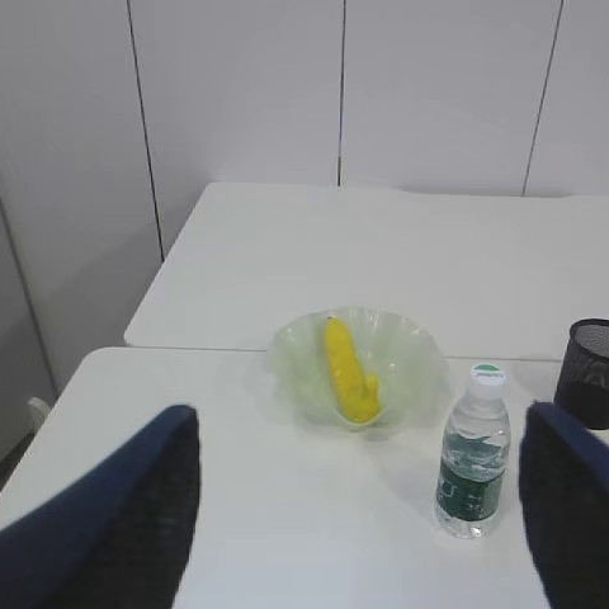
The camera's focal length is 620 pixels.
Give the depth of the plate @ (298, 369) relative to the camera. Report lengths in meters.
0.781
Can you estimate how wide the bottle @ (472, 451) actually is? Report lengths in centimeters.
5.8
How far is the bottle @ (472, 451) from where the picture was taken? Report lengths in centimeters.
55.1
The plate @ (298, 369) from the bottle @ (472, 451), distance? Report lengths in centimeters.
29.0
